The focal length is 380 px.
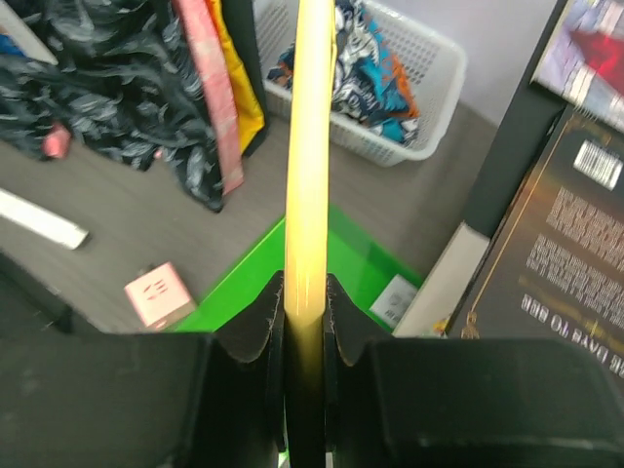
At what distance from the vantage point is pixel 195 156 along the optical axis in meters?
0.55

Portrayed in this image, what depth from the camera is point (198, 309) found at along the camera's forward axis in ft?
1.72

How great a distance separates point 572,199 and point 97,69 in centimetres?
46.7

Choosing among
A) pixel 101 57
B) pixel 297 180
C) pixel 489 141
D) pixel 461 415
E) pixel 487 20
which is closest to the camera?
pixel 461 415

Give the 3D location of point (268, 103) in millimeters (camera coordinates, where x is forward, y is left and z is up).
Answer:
(620, 73, 212)

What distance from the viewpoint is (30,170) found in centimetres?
55.1

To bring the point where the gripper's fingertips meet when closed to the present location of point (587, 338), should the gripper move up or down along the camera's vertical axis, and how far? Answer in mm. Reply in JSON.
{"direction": "down", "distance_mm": 42}

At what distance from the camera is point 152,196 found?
0.57 meters

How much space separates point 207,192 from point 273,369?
1.612 feet

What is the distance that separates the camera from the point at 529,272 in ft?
0.74

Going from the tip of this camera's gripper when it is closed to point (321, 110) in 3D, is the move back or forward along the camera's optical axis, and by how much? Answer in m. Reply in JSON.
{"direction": "back", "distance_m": 0.043}

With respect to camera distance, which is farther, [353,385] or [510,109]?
[510,109]

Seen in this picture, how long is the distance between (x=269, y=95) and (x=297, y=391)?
0.55 m

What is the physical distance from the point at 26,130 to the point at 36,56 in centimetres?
16.0

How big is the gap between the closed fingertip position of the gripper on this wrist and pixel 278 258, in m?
0.42

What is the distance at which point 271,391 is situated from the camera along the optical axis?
71 mm

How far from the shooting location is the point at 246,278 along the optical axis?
0.55 m

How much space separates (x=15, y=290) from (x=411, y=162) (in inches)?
24.68

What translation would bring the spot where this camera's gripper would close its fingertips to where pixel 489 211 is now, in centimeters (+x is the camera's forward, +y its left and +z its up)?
(10.0, -11.9, 3.3)

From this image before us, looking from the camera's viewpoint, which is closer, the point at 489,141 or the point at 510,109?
the point at 510,109

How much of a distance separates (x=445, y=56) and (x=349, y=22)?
22.7 centimetres

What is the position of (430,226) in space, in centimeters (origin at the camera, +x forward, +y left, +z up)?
(64.0, -19.6, 1.2)

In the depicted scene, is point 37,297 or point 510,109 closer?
point 510,109

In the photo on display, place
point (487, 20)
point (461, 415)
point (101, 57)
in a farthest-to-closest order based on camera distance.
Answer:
point (487, 20), point (101, 57), point (461, 415)

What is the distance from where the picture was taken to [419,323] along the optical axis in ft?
1.67

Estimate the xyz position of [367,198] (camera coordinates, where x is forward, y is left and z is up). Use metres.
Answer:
(0.636, -0.089, 0.059)

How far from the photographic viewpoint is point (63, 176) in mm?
557
